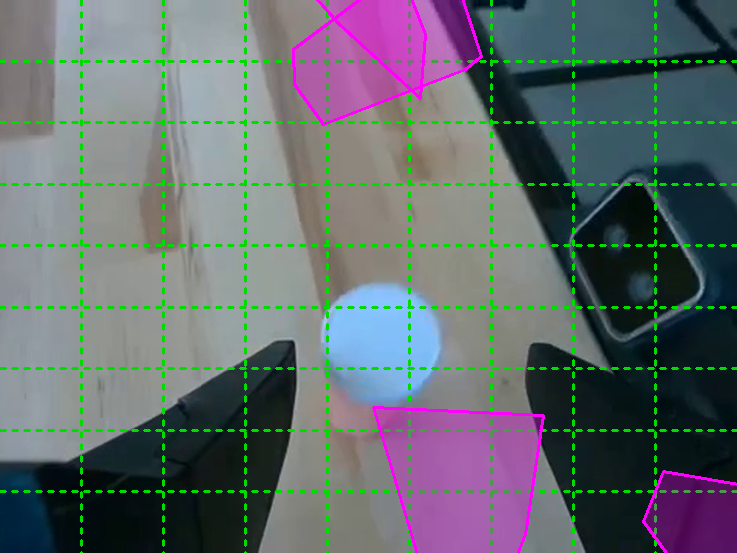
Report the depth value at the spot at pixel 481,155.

Estimated at 21.7 cm.

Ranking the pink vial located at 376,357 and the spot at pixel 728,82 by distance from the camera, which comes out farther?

The spot at pixel 728,82 lies farther out.

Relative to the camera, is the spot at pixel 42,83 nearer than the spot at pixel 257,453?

no

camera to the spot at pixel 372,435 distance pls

15.9 cm, roughly.

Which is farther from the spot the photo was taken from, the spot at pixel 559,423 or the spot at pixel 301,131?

The spot at pixel 301,131, it's more distant.

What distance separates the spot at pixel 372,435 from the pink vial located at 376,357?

The distance is about 6.1 cm.

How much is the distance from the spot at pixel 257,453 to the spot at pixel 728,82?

Roughly 196.7 cm in a straight line.

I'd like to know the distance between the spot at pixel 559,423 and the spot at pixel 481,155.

They're about 14.9 cm apart.

